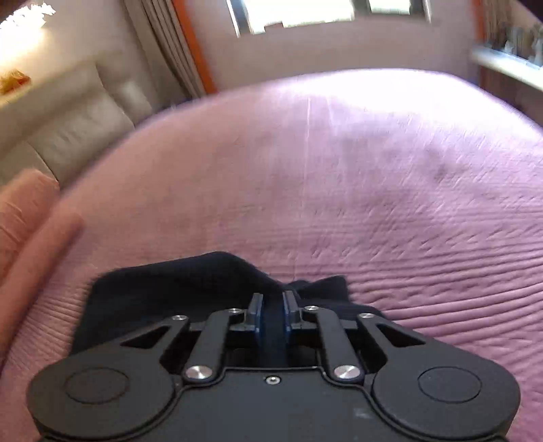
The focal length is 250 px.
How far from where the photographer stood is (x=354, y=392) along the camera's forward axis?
0.183ft

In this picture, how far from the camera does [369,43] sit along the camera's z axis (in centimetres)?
144.3

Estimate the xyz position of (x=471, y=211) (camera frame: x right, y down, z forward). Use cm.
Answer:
(25.5, -3.9, 25.8)

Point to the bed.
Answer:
(373, 187)

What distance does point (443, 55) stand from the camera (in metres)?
1.312

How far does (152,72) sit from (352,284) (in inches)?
90.13

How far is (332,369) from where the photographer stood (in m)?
0.061

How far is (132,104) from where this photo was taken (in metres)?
1.226

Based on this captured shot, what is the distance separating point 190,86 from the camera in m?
1.701

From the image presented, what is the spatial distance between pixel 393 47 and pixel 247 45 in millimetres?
1187

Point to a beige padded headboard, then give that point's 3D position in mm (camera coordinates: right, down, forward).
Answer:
(75, 129), at (-1024, -569, 890)

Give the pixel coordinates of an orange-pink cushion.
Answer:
[24,218]

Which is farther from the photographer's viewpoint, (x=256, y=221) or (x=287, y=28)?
(x=287, y=28)

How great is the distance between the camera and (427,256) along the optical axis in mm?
229

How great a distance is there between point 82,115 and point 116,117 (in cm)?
22.1

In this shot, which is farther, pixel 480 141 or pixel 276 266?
pixel 480 141

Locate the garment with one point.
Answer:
(170, 289)

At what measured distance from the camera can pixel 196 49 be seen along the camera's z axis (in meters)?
1.542

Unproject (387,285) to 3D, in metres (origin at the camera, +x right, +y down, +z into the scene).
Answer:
(0.104, 0.041, 0.220)

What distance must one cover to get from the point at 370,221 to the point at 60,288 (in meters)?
0.589

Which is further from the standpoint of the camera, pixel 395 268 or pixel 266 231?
pixel 266 231
